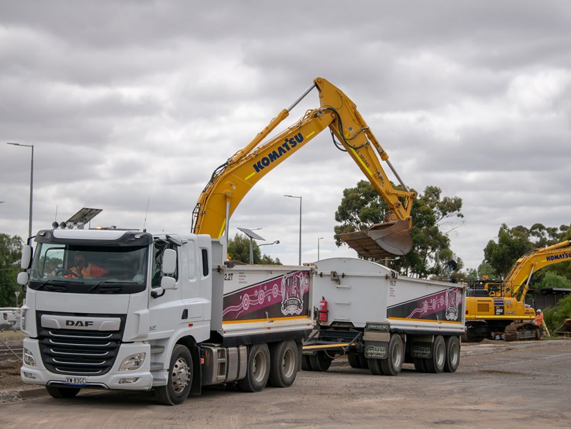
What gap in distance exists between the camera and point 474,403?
15321 millimetres

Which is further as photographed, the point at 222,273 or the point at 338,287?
the point at 338,287

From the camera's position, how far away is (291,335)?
1781cm

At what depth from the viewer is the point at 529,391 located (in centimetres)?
1759

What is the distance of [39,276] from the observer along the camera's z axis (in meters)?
13.2

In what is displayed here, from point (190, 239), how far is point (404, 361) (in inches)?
426

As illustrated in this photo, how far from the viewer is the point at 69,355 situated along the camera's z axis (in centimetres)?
1306

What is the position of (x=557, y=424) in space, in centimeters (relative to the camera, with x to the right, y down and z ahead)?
(439, 339, 1275)

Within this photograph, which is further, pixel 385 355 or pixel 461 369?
pixel 461 369

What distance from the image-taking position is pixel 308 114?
22649mm

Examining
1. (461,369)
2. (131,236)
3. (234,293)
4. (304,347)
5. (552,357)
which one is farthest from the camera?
(552,357)

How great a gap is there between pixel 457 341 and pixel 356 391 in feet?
30.0

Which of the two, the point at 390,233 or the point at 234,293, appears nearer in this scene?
the point at 234,293

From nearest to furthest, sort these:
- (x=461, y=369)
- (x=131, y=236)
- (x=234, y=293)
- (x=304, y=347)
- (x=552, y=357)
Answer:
1. (x=131, y=236)
2. (x=234, y=293)
3. (x=304, y=347)
4. (x=461, y=369)
5. (x=552, y=357)

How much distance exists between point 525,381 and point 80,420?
12204 mm

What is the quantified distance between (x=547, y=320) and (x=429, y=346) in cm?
3224

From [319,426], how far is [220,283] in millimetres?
4177

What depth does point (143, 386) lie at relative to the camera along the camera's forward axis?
42.4ft

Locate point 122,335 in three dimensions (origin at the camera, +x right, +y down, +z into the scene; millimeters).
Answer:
(-2644, 1963, 12862)

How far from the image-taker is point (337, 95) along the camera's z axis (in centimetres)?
2324

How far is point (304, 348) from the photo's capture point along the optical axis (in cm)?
2087

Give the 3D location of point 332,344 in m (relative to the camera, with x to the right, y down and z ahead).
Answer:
(1.27, 3.49, 21.31)

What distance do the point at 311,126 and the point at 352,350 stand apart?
638cm
